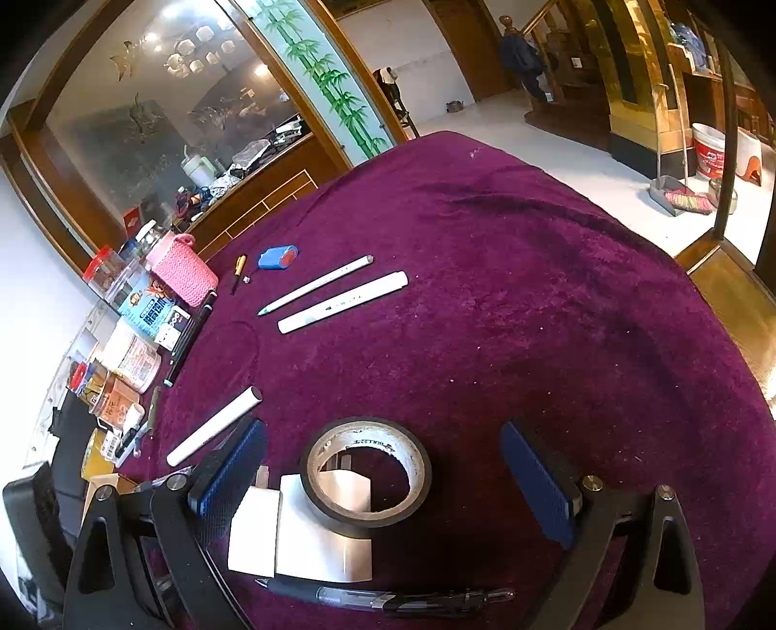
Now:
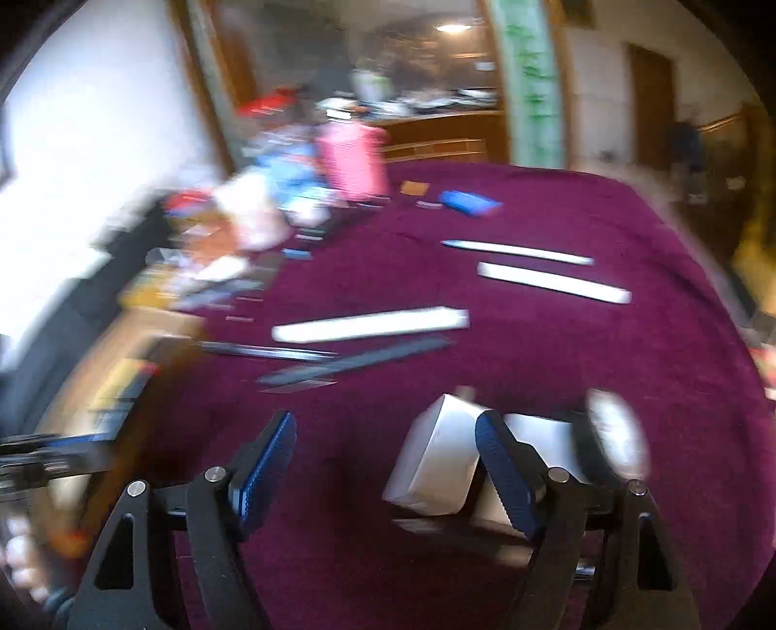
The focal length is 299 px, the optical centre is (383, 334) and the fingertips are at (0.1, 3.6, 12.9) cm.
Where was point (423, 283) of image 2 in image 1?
[245, 366]
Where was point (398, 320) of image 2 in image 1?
[222, 416]
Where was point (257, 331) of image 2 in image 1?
[159, 465]
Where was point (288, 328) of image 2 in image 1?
[168, 456]
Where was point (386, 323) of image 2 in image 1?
[216, 423]
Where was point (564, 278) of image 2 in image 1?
[349, 293]
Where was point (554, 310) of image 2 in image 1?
[339, 335]
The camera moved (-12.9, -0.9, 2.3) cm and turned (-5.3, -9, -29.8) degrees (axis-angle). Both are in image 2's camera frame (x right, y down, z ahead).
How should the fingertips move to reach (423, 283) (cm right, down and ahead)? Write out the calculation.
Match in image 1: (245, 366)
Lens distortion: too large to triangulate
Depth: about 27.3 cm
Right of the camera: about 3.7 cm
Down from the camera: about -4.8 cm
From the fingertips = (right, down, depth) - fingertips = (3.7, -4.8, 27.3) - (0.1, 3.6, 12.9) = (3.6, -8.4, 14.4) cm
Between the fingers? no
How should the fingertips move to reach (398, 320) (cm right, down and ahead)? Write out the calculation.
Match in image 1: (222, 416)
Lens distortion: too large to triangulate
Depth: about 22.9 cm
Right of the camera = (x - centre x) * depth / focal length = (398 - 383) * 22.9 / 299 = 1.1 cm
Down from the camera = (y - centre y) * depth / focal length = (320 - 334) * 22.9 / 299 = -1.1 cm
From the fingertips = (right, down, depth) - fingertips = (1.1, -1.1, 22.9) - (0.1, 3.6, 12.9) = (1.0, -4.7, 10.0) cm
Between the fingers? no
